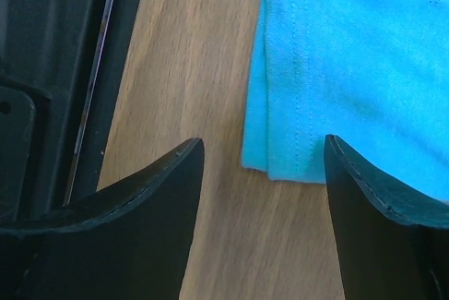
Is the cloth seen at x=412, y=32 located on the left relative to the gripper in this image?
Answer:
No
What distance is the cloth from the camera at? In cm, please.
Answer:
15.6 cm from the camera.
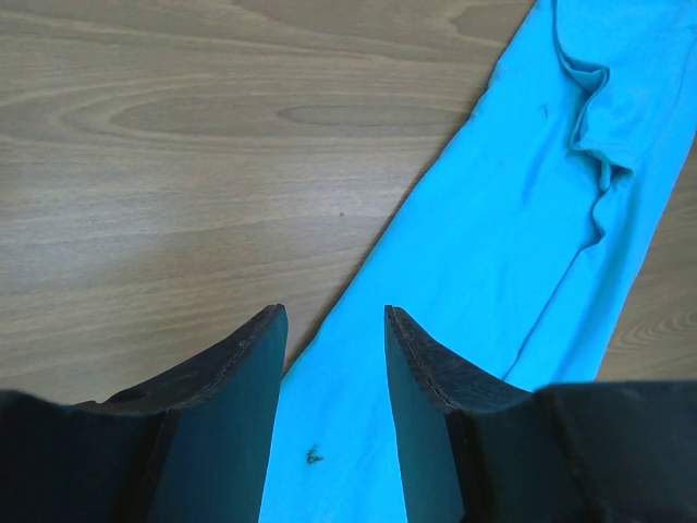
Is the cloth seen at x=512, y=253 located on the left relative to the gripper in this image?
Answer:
No
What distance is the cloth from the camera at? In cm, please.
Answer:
34.4 cm from the camera.
